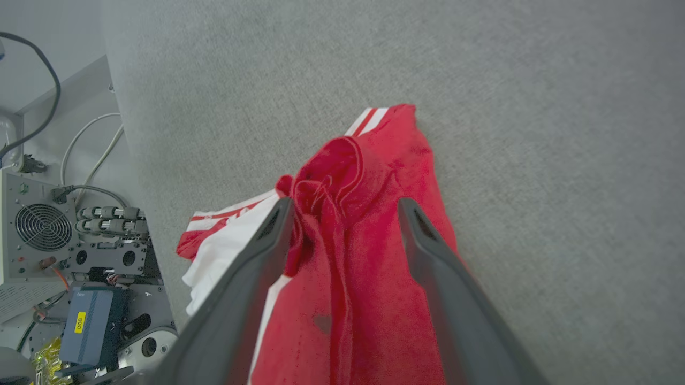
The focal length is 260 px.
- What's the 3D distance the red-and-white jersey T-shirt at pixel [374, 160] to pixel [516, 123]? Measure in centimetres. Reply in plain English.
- 9 centimetres
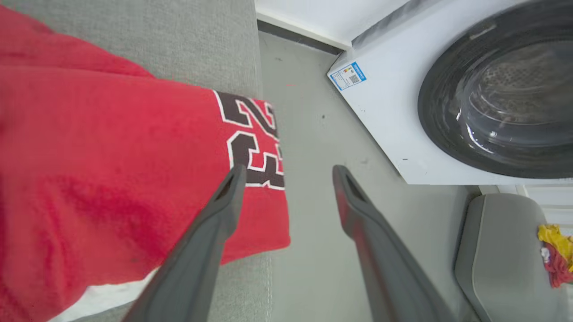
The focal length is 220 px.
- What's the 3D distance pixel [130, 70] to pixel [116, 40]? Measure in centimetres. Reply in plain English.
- 3 centimetres
